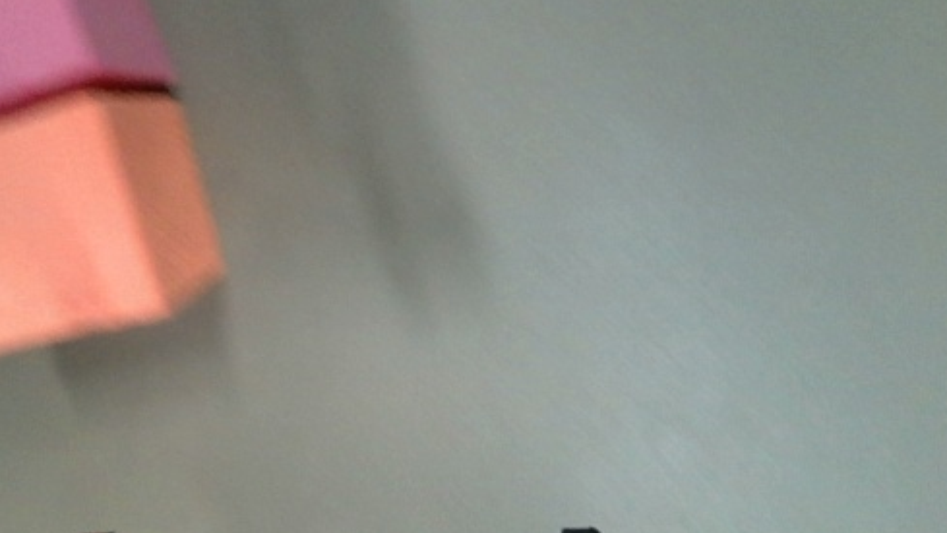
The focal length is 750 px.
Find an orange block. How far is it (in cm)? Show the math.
Position in the image: (62, 214)
Edges: (28, 107), (98, 331)
Size in pixels = √((98 − 28)² + (331 − 107)²) = 235 px
Actual size ≈ 6.2 cm
Depth = focal length × actual size ÷ size in pixels = 750 × 6.2 ÷ 235 = 19.8 cm
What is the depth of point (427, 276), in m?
0.256
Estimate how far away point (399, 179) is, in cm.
25.0
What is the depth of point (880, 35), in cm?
23.2
